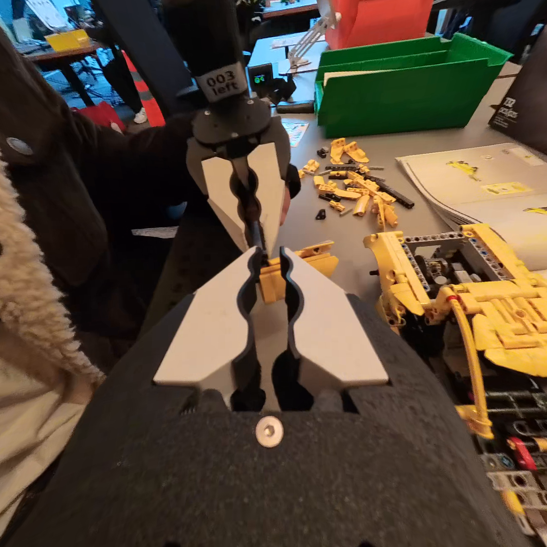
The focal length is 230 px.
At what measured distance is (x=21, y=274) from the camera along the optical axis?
0.14 metres

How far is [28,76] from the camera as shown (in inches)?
8.61

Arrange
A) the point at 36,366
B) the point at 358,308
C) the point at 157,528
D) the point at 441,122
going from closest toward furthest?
the point at 157,528
the point at 358,308
the point at 36,366
the point at 441,122

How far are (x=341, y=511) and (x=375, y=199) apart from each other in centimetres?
32.4

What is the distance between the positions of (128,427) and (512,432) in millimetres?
216

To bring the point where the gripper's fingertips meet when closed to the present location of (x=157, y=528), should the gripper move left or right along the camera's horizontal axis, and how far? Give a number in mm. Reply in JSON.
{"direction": "left", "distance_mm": 18}

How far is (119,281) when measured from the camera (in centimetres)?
27.6

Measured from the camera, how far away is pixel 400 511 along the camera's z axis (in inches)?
1.55

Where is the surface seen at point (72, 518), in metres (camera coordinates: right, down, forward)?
(-0.034, 0.041, 0.039)

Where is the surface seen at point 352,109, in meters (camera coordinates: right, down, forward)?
(0.146, -0.304, 0.424)

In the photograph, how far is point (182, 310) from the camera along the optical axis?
0.284 feet

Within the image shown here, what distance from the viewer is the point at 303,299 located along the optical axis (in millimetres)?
93

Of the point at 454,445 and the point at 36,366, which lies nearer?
the point at 454,445

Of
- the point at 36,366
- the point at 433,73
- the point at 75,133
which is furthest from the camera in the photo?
the point at 433,73

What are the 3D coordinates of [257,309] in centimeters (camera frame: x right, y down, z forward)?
(-1.7, 3.8, 24.7)

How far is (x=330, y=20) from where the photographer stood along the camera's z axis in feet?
2.34

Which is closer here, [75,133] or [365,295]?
[365,295]

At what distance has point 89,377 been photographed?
18.8 centimetres

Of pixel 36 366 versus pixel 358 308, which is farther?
pixel 36 366

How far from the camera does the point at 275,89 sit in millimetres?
678

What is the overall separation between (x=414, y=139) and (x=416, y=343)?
0.42 meters

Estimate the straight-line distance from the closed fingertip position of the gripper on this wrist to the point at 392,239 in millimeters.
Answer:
137

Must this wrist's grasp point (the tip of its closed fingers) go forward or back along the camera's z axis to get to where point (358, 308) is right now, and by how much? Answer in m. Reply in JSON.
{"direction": "back", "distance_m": 0.065}

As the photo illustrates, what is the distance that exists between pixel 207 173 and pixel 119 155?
0.755ft

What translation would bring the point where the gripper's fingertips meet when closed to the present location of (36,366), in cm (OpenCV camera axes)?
(-18.7, 8.9, 2.9)

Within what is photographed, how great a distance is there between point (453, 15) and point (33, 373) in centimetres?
440.4

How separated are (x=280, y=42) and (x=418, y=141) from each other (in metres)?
1.27
